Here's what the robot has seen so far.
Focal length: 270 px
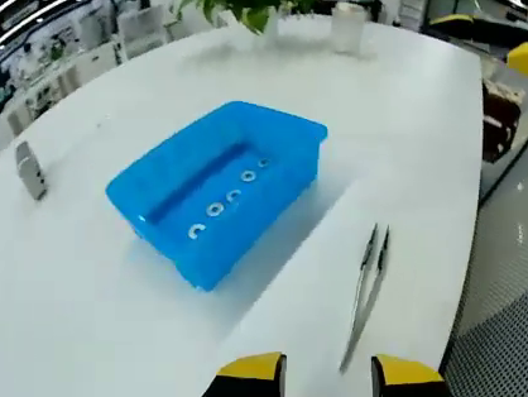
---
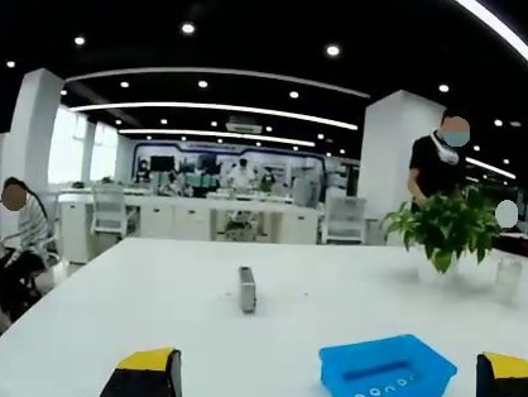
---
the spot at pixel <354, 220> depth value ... 296.4 centimeters
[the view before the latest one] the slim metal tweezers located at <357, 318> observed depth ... 15.6 centimeters
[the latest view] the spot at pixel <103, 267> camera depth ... 70.2 centimeters
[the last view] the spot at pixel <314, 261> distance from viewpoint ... 95.8 centimeters
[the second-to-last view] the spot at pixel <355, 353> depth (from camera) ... 13.9 centimeters
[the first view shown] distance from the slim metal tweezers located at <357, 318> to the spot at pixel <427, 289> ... 5.9 centimeters
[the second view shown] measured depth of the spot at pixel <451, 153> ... 135.2 centimeters
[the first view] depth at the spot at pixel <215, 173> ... 27.0 centimeters
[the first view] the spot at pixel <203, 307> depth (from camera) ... 17.5 centimeters
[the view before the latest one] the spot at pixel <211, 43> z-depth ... 79.7 centimeters
